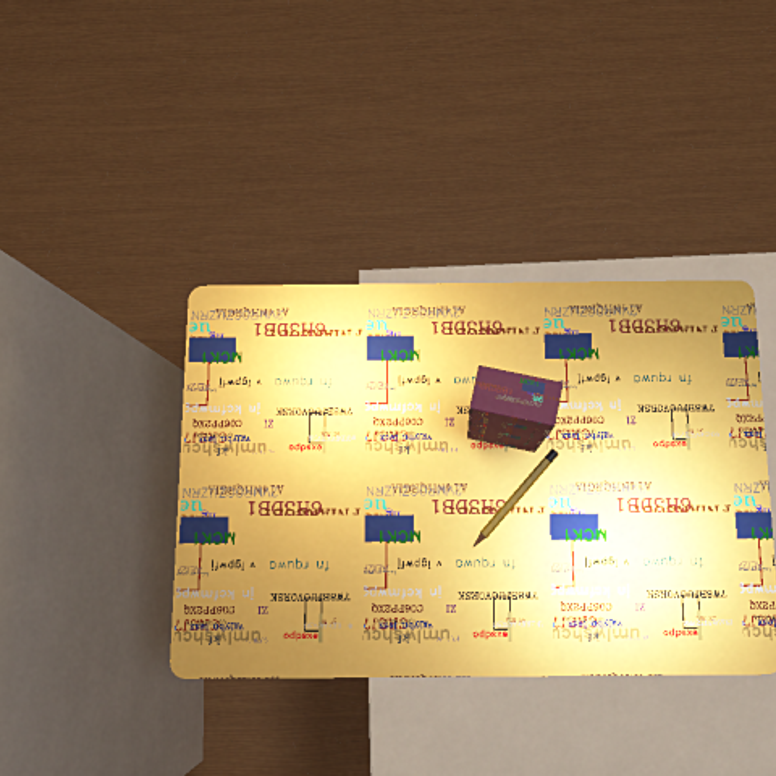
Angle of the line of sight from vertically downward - 12 degrees
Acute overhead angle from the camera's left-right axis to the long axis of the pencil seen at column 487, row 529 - 48 degrees
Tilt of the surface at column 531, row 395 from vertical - 90 degrees
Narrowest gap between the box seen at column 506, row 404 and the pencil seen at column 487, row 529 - 0.01 m
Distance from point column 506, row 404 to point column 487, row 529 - 0.21 m
